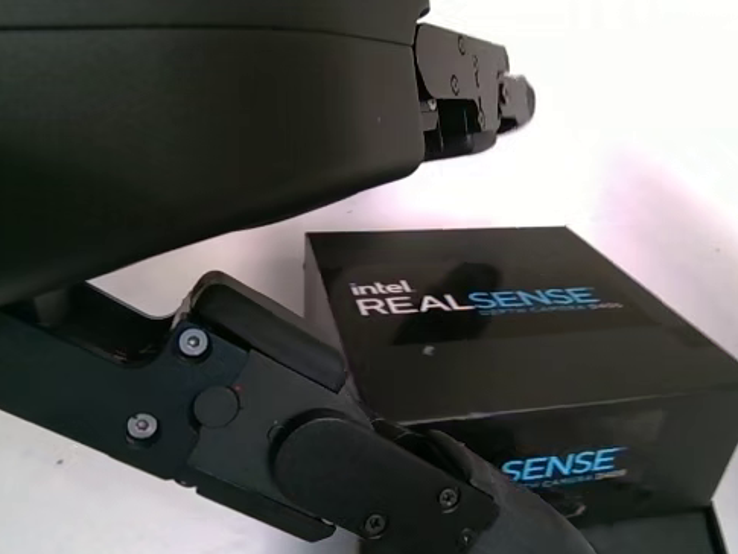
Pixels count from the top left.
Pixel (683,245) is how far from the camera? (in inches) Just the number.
10.5
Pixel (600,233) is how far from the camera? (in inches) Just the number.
10.5
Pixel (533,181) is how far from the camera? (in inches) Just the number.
11.1
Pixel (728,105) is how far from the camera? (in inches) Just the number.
12.8
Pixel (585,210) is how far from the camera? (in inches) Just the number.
10.8
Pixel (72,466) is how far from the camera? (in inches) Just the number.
6.9
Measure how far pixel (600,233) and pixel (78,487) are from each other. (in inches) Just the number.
8.9
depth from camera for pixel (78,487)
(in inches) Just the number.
6.8
